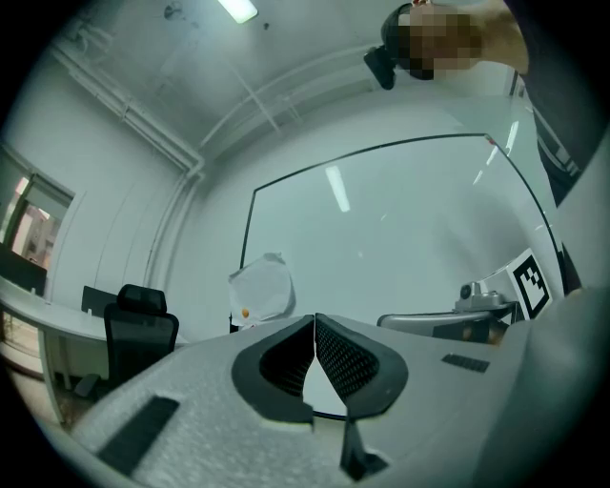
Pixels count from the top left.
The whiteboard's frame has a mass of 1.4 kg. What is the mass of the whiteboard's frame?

The mass of the whiteboard's frame is 1.4 kg.

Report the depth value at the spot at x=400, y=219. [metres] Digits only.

0.36

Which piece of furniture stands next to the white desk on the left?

An office chair.

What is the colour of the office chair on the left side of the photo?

The office chair is black.

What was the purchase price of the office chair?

The price of the office chair cannot be determined from the photo.

